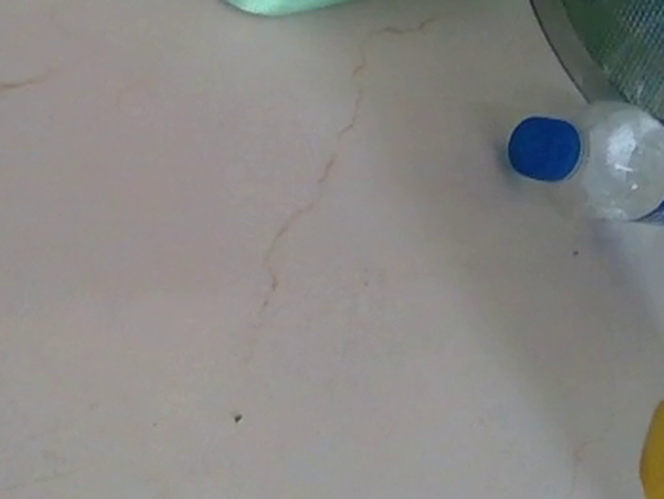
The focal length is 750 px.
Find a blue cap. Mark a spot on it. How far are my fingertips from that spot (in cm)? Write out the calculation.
Where the fingertips would meet: at (269, 441), depth ≈ 9.4 cm
Blue cap: at (545, 145), depth ≈ 34.6 cm
Ahead = object depth - fingertip depth = 34.6 - 9.4 = 25.2 cm
Right of the fingertips ≈ 13.3 cm
Down from the fingertips ≈ -4.4 cm
Distance = √(ahead² + right² + down²) = √(25.2² + 13.3² + (-4.4)²) = 28.8 cm
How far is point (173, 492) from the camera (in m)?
0.216
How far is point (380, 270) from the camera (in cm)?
29.8
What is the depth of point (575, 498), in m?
0.306
